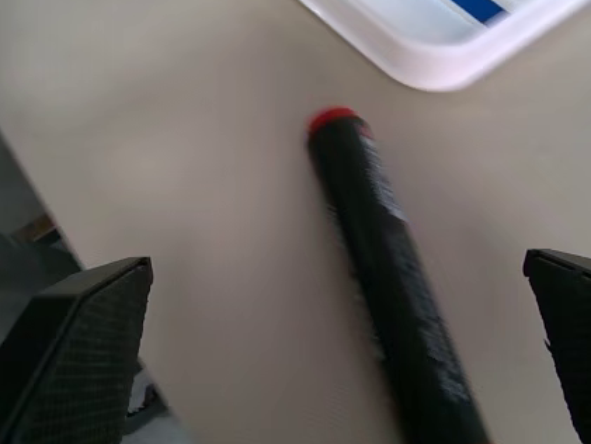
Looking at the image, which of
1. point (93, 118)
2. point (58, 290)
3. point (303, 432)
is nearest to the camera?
point (58, 290)

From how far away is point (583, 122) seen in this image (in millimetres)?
163

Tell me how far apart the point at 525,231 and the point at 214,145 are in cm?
9.6

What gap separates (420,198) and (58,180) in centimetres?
11.5

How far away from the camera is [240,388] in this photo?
0.141m

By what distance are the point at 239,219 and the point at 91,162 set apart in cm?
5.6

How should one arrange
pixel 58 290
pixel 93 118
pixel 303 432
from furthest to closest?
pixel 93 118 > pixel 303 432 > pixel 58 290

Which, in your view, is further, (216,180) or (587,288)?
(216,180)

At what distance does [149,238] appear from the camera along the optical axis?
165mm

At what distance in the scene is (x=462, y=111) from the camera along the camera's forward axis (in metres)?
0.169

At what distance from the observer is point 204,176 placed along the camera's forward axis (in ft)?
0.566

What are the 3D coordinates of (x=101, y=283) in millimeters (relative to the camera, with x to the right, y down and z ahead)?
(-29, 9, 82)

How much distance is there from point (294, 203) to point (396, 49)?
0.060 meters

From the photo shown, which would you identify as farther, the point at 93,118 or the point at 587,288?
the point at 93,118

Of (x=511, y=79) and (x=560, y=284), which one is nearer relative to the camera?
(x=560, y=284)

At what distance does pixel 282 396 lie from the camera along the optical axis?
0.456 ft

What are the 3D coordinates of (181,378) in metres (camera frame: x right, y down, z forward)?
(-0.030, 0.041, 0.144)

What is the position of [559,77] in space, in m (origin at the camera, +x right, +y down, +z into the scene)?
(0.082, -0.045, 0.171)

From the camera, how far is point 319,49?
18.9cm

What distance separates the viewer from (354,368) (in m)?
0.140

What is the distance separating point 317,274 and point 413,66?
0.238ft

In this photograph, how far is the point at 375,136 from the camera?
0.558 ft

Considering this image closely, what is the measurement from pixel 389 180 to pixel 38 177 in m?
0.113
